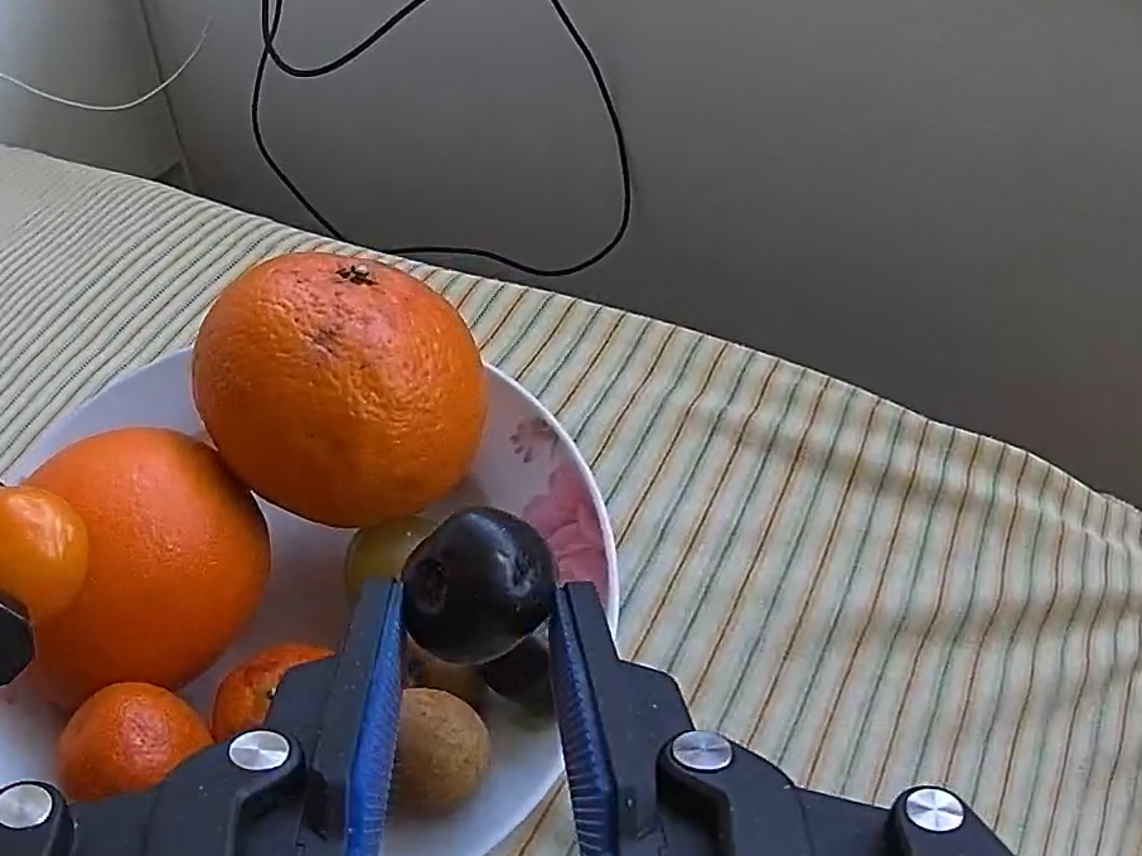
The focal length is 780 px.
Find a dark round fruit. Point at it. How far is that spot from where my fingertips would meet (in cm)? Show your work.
Where the fingertips would meet: pixel (475, 622), depth ≈ 12.9 cm
Dark round fruit: pixel (480, 575), depth ≈ 11.2 cm
Forward = object depth − fingertip depth = 11.2 − 12.9 = -1.7 cm
Right of the fingertips ≈ 0.1 cm
Down from the fingertips ≈ -1.2 cm
Distance = √(forward² + right² + down²) = √((-1.7)² + 0.1² + (-1.2)²) = 2.1 cm
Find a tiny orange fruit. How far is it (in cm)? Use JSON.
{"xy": [19, 541], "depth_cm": 10.4}
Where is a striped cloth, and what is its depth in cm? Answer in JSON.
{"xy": [874, 591], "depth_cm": 19.1}
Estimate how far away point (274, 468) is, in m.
0.167
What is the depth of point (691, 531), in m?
0.215
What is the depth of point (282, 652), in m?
0.162
